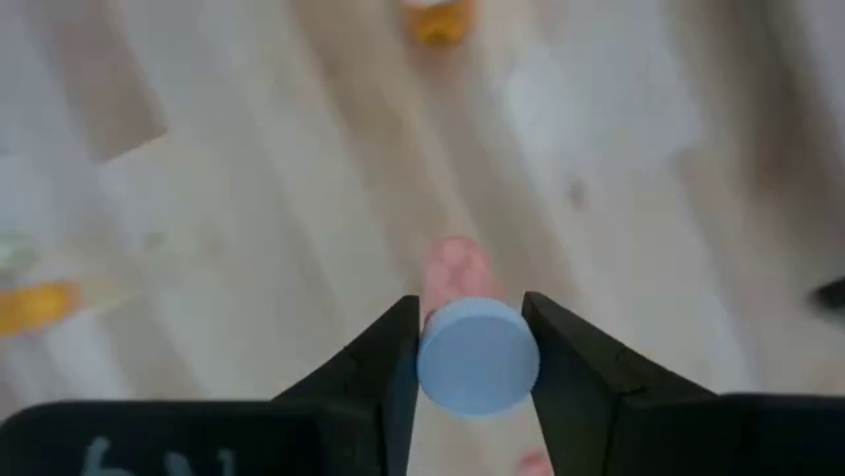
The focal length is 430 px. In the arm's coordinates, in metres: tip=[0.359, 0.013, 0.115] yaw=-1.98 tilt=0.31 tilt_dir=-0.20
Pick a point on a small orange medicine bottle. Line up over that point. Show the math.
Small orange medicine bottle: at (439, 19)
Where the gripper would land: (469, 312)
Gap right in the image ≈ -0.014 m
Gap up in the image ≈ 0.123 m
Image right, in the arm's axes = (cos(yaw), sin(yaw)) = (cos(-1.98), sin(-1.98)) = (-0.398, -0.917)
Image up, in the arm's axes = (-sin(yaw), cos(yaw)) = (0.917, -0.398)
Move = gap right × image right + gap up × image up = -0.014 × (-0.398, -0.917) + 0.123 × (0.917, -0.398) = (0.118, -0.036) m
New position = tip + move = (0.359, 0.013) + (0.118, -0.036) = (0.477, -0.023) m
Distance to move = √(0.118² + (-0.036)²) = 0.123 m
Lined up already (within 0.02 m)? 0.123 ≥ 0.02, so no
